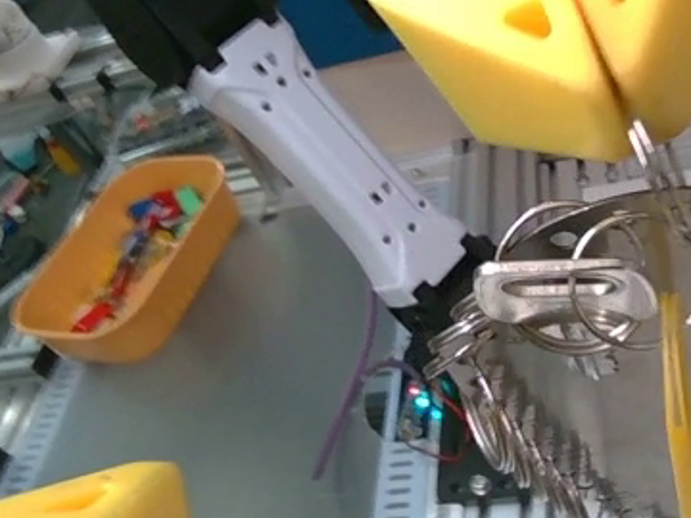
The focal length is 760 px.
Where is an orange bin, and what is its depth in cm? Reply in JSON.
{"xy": [71, 279], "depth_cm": 80.1}
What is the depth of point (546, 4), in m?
0.09
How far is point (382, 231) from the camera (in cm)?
46.8
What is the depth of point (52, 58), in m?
1.22
